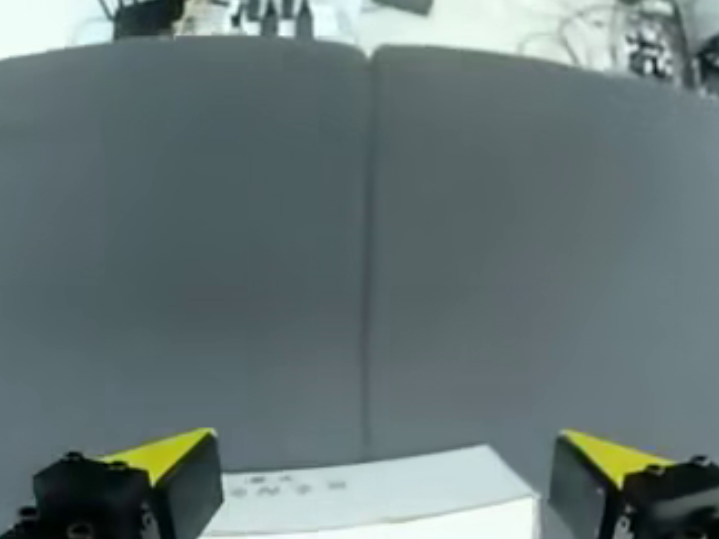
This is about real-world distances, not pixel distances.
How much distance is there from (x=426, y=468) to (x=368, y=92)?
32.0 cm

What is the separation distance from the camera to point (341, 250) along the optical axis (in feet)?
1.261

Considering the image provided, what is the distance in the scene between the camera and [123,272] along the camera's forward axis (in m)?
0.371

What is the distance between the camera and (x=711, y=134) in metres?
0.417

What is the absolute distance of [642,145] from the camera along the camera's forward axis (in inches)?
16.07

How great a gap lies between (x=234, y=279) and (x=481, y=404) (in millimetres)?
235

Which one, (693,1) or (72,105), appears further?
(693,1)

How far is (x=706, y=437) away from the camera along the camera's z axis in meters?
0.406

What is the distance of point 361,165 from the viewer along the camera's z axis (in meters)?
0.388

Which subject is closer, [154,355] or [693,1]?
[154,355]

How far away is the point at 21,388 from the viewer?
35.9cm

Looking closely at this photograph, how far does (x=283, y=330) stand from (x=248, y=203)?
0.108m

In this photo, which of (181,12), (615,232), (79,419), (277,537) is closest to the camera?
(277,537)

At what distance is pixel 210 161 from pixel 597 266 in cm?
36.1

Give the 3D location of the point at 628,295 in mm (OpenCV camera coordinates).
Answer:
(260, 26, 402)

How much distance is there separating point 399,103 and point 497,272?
0.559 feet

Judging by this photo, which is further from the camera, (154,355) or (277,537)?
(154,355)

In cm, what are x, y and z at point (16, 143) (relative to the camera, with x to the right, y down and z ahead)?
(-34.4, -12.2, 36.5)

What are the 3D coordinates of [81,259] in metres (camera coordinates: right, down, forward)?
(-0.249, -0.008, 0.368)

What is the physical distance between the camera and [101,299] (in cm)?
36.9

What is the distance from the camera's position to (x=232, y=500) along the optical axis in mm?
318

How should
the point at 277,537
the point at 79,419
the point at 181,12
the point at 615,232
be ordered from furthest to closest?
the point at 181,12 → the point at 615,232 → the point at 79,419 → the point at 277,537

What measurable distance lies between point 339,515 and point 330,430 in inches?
3.72
